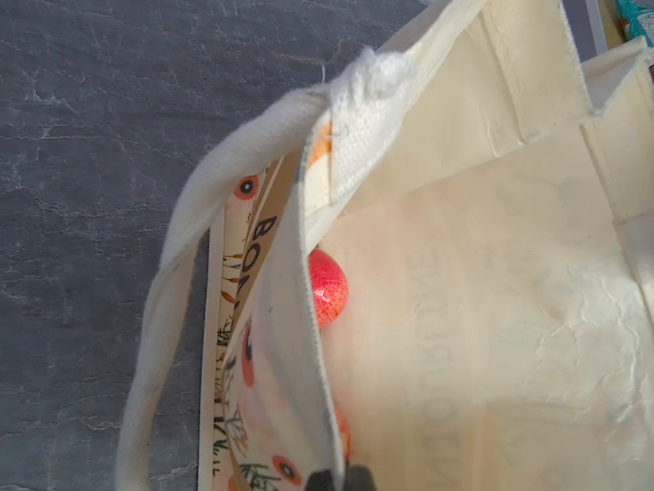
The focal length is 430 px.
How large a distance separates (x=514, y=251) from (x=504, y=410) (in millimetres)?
105

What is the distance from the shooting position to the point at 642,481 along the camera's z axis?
23.8 centimetres

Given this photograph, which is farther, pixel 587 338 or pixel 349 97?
pixel 587 338

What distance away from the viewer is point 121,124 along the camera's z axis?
36.7 cm

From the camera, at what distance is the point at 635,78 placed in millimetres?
195

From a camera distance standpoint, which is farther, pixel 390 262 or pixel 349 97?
pixel 390 262

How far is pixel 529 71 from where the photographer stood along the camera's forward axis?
17.1 cm

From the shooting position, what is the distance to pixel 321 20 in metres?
0.526

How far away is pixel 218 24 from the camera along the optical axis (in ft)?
1.476

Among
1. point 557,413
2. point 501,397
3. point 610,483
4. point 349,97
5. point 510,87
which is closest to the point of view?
point 349,97

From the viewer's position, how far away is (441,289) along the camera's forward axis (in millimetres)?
336

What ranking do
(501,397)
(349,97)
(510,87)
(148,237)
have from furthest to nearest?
(148,237)
(501,397)
(510,87)
(349,97)

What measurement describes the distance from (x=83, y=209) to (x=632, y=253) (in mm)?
369

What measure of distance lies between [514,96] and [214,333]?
26.8cm

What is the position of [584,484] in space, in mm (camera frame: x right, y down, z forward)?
(156, 135, 257)

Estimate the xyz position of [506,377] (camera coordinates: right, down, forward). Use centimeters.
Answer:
(12.7, 8.7, 30.3)

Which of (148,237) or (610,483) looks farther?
(148,237)

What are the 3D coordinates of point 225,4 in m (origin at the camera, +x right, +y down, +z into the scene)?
(-0.108, -0.240, 0.463)

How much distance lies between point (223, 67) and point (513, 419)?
1.280ft

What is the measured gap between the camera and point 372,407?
13.76 inches

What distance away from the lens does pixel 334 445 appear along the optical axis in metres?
0.088

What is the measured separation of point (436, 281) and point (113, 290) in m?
0.248

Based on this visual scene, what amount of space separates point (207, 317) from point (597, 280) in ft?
0.905
